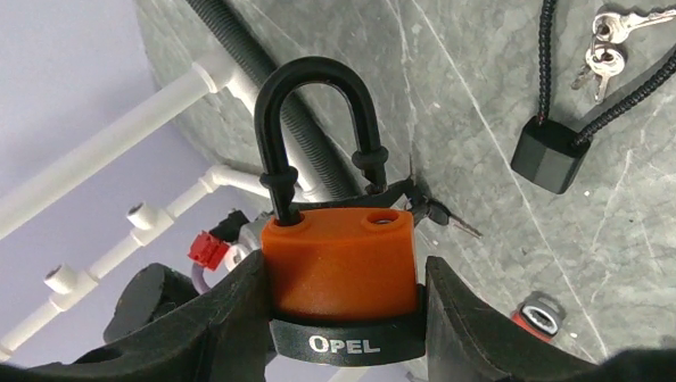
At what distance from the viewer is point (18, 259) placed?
0.86 metres

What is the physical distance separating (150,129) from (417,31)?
268 millimetres

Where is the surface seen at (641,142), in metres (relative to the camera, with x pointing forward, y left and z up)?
(0.224, -0.144, 0.023)

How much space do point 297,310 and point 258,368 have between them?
0.077ft

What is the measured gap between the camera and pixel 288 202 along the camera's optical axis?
0.13 m

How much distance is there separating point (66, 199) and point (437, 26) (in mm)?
827

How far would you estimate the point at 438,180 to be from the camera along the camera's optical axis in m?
0.38

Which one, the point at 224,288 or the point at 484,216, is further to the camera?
the point at 484,216

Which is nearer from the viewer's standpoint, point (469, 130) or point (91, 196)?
point (469, 130)

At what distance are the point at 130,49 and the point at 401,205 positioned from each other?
0.51 m

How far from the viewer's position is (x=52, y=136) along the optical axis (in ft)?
2.56

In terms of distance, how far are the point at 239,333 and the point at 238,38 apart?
15.20 inches

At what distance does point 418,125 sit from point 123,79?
0.59 meters

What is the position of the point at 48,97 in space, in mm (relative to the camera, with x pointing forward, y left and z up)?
(687, 387, 126)

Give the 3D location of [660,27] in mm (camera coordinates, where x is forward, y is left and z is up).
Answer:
(184, -126, 64)

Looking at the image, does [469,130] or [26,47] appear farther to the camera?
[26,47]

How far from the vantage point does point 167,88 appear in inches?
17.93

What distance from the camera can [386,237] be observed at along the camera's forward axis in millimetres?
127

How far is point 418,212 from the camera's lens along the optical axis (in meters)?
0.41

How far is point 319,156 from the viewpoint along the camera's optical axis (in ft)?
1.59

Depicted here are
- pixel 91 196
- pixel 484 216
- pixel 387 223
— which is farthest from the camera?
pixel 91 196

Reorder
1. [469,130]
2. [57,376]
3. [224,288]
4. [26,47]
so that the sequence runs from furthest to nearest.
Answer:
[26,47]
[469,130]
[224,288]
[57,376]

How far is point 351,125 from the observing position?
0.43 meters
